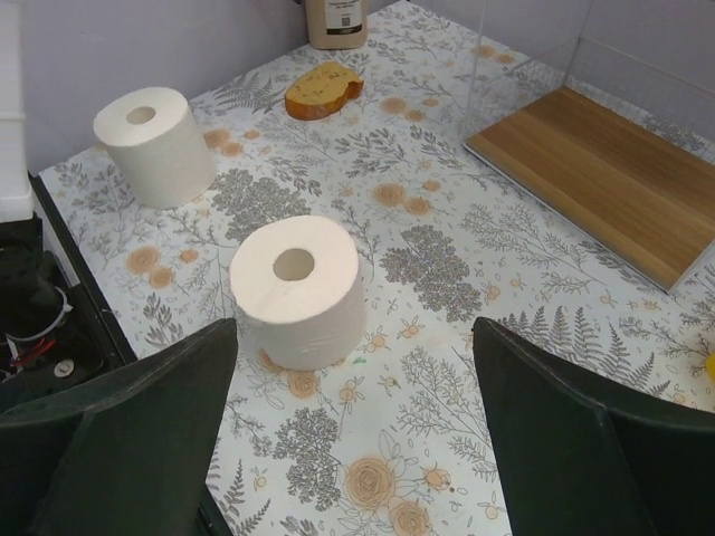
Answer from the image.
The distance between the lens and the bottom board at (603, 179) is 0.51 meters.
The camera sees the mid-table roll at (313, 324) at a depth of 0.35 meters.
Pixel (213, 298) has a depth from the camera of 0.47 meters.
